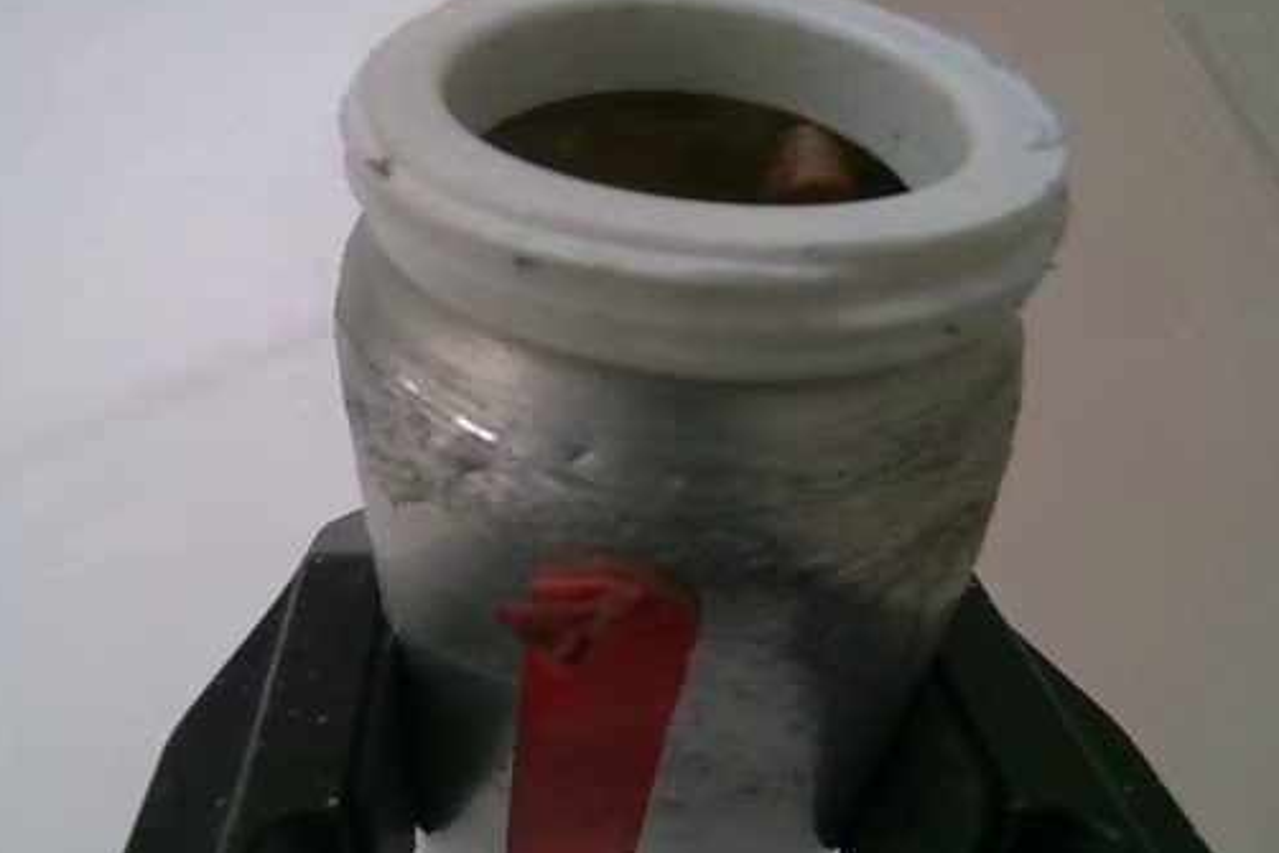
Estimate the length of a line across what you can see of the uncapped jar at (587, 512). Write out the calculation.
Physical span ≈ 4.0 cm
Edge pixels: (365, 509), (989, 518)
Apparent span = √((989 - 365)² + (518 - 509)²) = 624 px
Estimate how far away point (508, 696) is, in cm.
6.4
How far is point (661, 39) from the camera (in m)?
0.064
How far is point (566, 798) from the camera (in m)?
0.070
